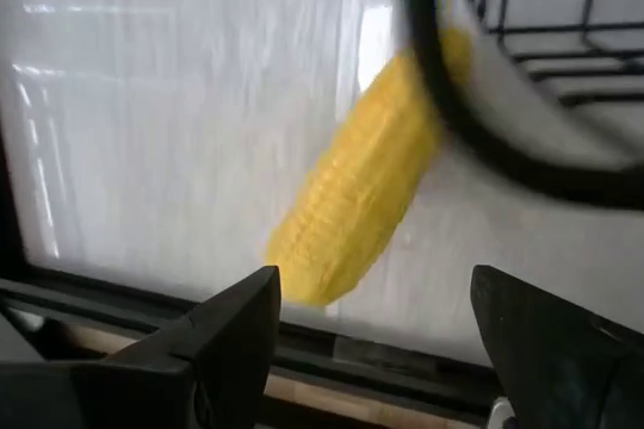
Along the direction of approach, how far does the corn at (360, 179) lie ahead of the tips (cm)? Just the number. 3.4
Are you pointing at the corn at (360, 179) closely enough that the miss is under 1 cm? No
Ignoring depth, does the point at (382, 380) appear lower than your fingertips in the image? Yes
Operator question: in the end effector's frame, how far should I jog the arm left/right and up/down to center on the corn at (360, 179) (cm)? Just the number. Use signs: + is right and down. -0.3, -2.2
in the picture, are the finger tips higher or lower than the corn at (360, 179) Lower
